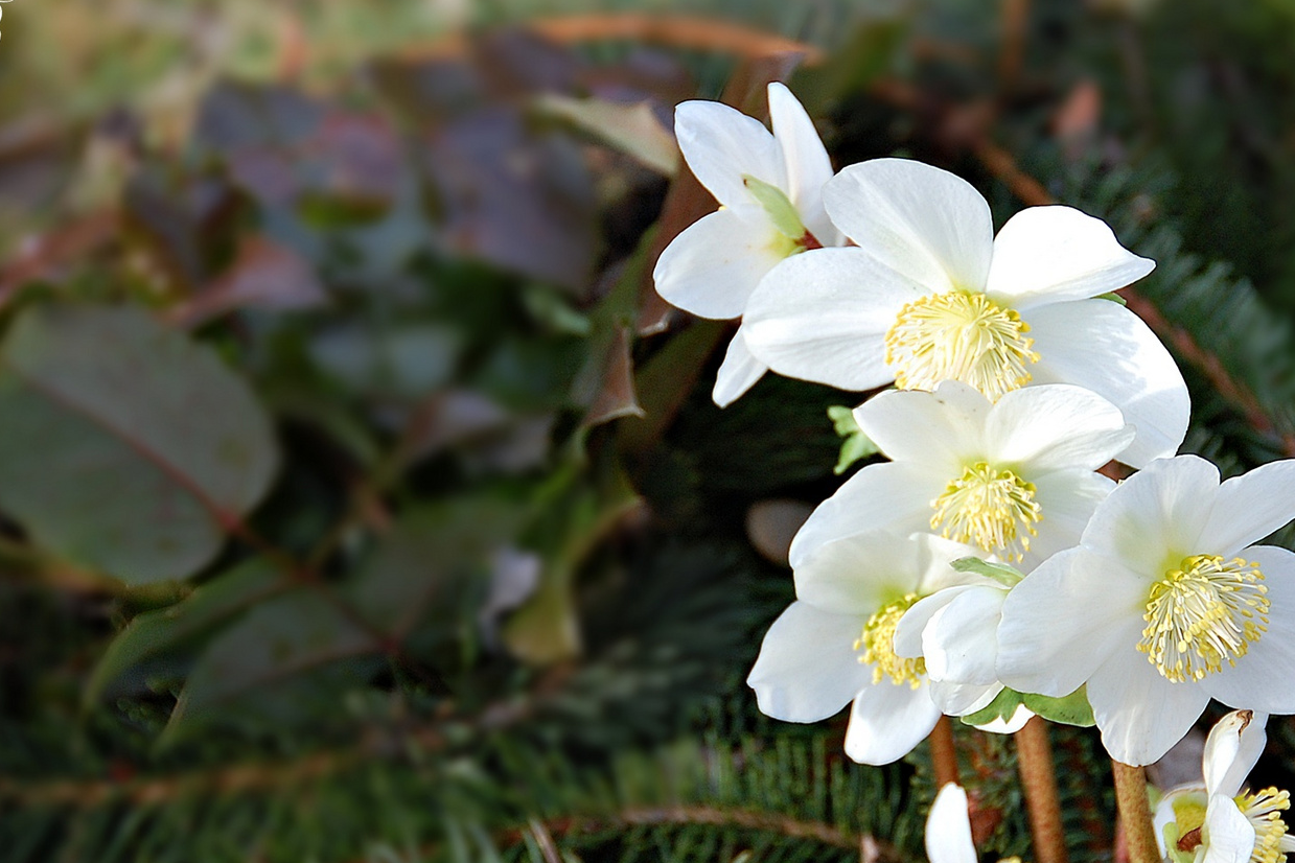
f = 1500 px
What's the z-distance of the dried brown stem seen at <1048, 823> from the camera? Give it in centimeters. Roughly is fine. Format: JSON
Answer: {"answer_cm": 30}
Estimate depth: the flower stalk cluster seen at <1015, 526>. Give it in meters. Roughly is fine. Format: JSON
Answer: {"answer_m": 0.26}
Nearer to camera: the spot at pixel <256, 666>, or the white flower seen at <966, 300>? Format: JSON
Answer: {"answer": "white flower seen at <966, 300>"}
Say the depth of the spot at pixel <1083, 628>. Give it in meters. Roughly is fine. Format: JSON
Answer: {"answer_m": 0.25}
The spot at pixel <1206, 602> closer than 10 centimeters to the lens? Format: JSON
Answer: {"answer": false}
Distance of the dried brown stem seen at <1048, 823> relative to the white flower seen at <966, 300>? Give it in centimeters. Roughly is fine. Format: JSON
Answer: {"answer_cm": 11}
